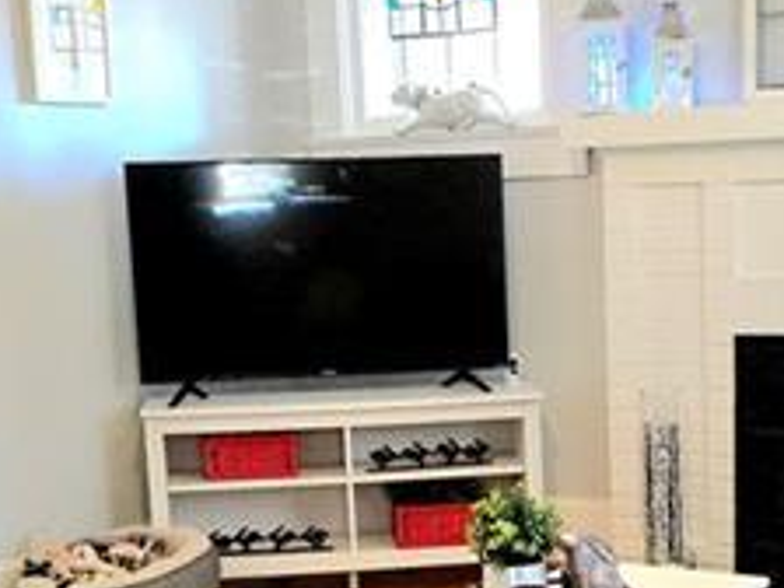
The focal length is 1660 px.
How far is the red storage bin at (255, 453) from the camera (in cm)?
535.5
